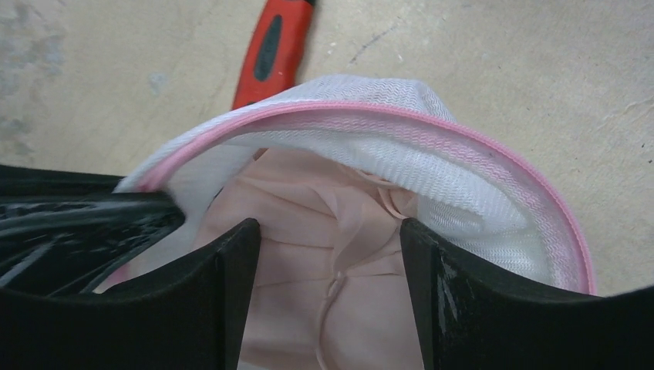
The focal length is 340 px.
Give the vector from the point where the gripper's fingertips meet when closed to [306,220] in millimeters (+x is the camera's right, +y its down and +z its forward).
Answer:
(-10, -2, 2)

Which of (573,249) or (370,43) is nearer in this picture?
(573,249)

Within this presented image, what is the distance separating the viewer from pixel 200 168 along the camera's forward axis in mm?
121

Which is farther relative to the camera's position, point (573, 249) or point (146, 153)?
point (146, 153)

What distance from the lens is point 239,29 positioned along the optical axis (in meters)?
0.224

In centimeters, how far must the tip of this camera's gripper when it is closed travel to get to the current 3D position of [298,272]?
2.8

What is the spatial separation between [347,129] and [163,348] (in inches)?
2.88

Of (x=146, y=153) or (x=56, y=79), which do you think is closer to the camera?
(x=146, y=153)

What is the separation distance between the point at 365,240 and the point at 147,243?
0.085 meters

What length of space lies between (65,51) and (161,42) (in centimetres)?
9.7

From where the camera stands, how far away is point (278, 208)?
0.152 m

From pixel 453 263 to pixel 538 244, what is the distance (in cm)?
4.3

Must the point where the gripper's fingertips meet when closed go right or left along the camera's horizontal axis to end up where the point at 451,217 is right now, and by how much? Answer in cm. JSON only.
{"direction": "right", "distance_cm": 4.3}

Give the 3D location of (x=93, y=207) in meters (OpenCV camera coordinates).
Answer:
(-0.070, 0.005, 0.097)

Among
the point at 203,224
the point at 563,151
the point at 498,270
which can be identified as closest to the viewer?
the point at 498,270

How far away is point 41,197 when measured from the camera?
0.092m

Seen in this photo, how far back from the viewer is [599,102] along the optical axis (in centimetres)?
16.9

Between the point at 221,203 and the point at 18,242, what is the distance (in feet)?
0.243

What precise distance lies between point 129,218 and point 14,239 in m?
0.027

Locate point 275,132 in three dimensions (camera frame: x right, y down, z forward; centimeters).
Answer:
(-1.8, -1.8, 10.5)

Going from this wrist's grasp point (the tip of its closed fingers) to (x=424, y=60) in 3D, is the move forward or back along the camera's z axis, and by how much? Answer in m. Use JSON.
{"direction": "forward", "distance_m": 0.042}

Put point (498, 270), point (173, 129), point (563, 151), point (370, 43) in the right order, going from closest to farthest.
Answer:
point (498, 270), point (563, 151), point (370, 43), point (173, 129)

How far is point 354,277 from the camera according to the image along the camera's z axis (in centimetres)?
15.3

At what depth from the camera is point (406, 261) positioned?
0.138m

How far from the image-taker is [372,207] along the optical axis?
0.146m

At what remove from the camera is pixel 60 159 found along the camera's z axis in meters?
0.280

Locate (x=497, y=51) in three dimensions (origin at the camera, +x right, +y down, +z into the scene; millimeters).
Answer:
(90, -76, 181)
